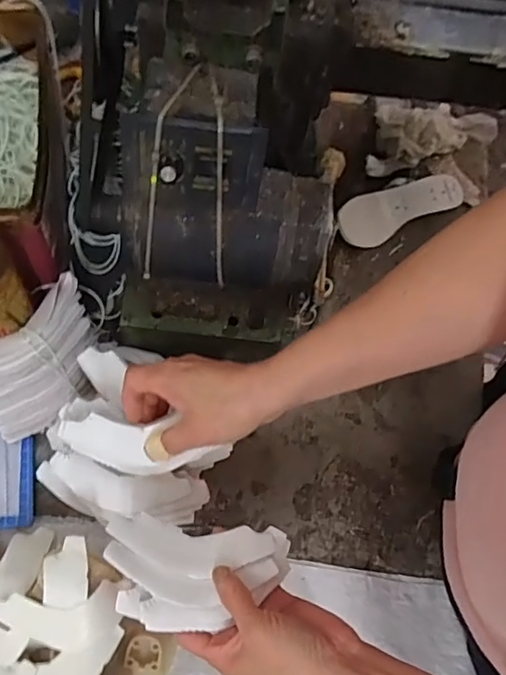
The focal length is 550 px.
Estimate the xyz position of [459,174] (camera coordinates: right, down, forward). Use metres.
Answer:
(0.222, -0.163, 0.709)

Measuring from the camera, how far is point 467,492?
39.8cm

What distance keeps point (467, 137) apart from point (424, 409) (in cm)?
33.9

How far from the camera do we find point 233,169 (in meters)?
0.42

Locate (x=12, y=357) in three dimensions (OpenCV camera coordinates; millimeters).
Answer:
(-209, 22, 463)

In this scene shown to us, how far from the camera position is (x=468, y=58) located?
495 millimetres

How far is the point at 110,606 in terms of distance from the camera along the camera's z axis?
365 millimetres

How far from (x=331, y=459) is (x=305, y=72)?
0.32m

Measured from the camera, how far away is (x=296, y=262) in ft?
1.56

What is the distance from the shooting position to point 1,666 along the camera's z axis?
1.162ft

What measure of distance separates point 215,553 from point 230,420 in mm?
94

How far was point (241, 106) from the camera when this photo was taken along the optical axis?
1.392 ft

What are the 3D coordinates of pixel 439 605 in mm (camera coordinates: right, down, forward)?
(172, 254, 495)

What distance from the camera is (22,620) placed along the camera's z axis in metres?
0.36

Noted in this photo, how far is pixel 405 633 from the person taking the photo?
18.79 inches
